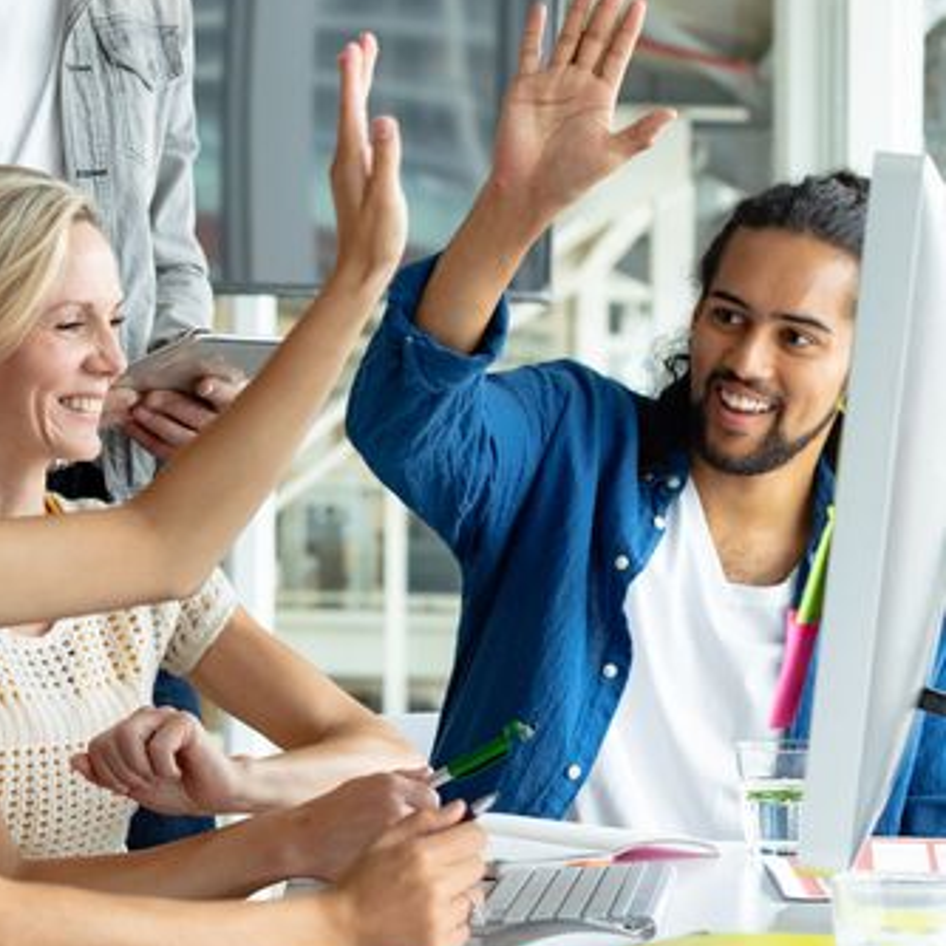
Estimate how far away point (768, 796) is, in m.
1.954
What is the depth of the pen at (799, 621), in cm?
245.1
